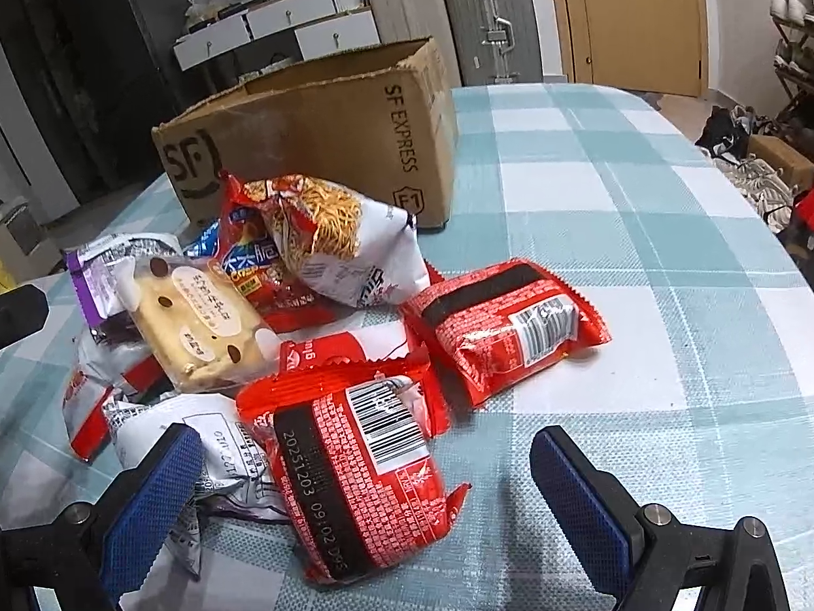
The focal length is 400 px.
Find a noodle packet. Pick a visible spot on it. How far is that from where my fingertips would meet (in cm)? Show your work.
Where the fingertips would meet: pixel (368, 428), depth ≈ 12.9 cm
Noodle packet: pixel (352, 247), depth ≈ 16.1 cm
Forward = object depth - fingertip depth = 16.1 - 12.9 = 3.2 cm
Right of the fingertips ≈ -0.6 cm
Down from the fingertips ≈ -6.5 cm
Distance = √(forward² + right² + down²) = √(3.2² + (-0.6)² + (-6.5)²) = 7.3 cm
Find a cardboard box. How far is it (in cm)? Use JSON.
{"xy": [366, 120], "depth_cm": 19.2}
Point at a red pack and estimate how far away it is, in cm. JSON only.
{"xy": [504, 321], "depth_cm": 14.3}
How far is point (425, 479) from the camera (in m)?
0.11
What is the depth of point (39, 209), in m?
2.29
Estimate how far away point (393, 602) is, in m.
0.10
